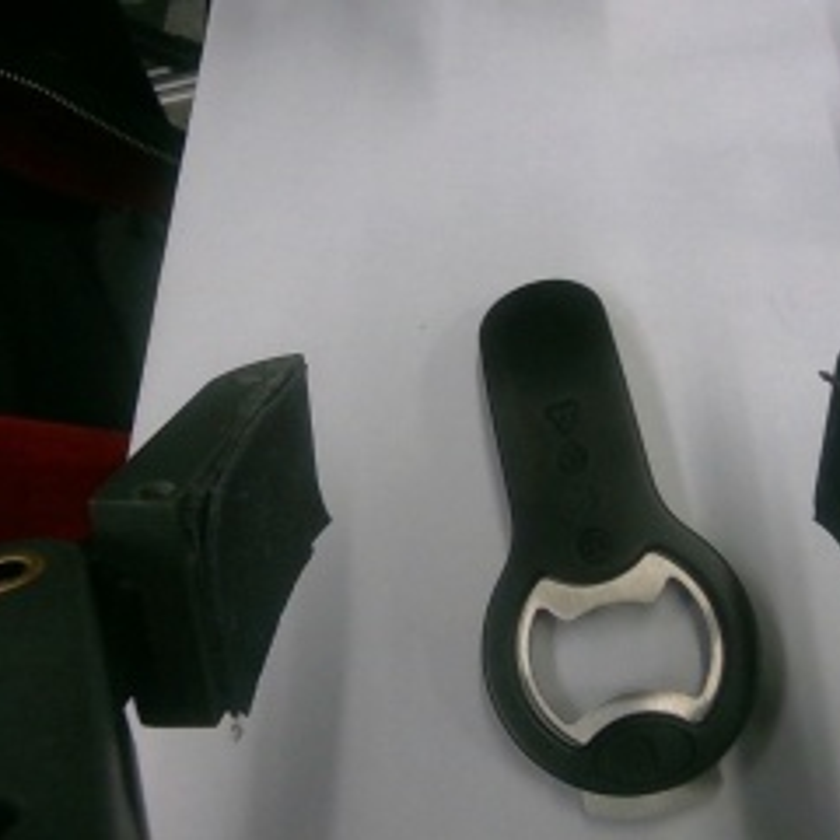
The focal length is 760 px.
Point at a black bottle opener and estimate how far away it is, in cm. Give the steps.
Position in the image: (603, 547)
Opposite edges: (483, 375), (685, 779)
Size in the image = sqrt((685 - 483)^2 + (779 - 375)^2) = 452 px
True size: about 7.9 cm
Depth = focal length * true size / size in the image = 760 * 7.9 / 452 = 13.3 cm
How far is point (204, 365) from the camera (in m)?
0.17
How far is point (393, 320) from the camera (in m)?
0.17
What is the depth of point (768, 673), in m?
0.12
